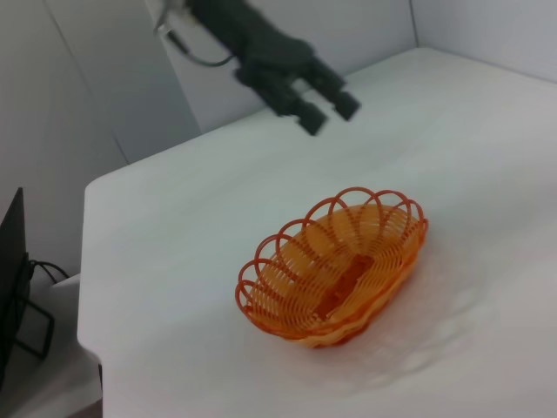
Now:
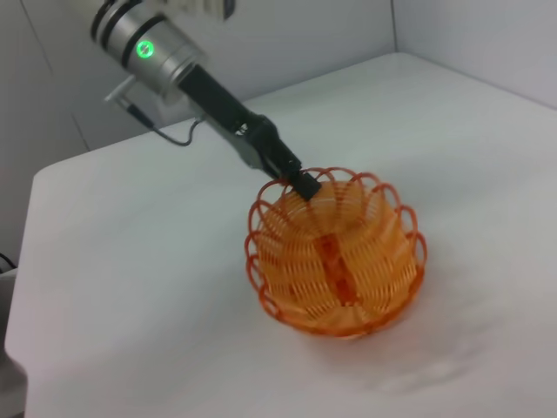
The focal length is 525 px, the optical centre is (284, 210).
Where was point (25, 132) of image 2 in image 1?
[71, 150]
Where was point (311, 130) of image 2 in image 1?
[339, 126]
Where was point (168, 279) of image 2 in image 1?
[217, 270]
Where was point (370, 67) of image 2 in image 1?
[392, 63]
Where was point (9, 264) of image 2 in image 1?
[62, 274]
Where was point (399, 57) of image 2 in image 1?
[419, 51]
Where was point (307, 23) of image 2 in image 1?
[329, 26]
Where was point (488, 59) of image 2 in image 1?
[506, 46]
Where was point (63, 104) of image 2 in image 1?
[104, 120]
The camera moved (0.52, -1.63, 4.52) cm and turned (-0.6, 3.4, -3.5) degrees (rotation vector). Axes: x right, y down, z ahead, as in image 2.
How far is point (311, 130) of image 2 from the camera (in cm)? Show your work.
Same point in image 1: (339, 126)
Lens distortion: small
Corrected for the turn = (339, 126) rotated by (0.6, -3.4, 3.5) degrees = (313, 123)
Disparity in y = 123 - 130 = -7 px, too small to triangulate
Depth by eye ~ 76.1 cm
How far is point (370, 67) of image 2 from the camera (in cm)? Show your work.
Same point in image 1: (392, 63)
Lens distortion: small
Corrected for the turn = (392, 63) rotated by (0.6, -3.4, 3.5) degrees = (369, 65)
Disparity in y = 65 - 67 = -2 px, too small to triangulate
Depth by eye ~ 92.2 cm
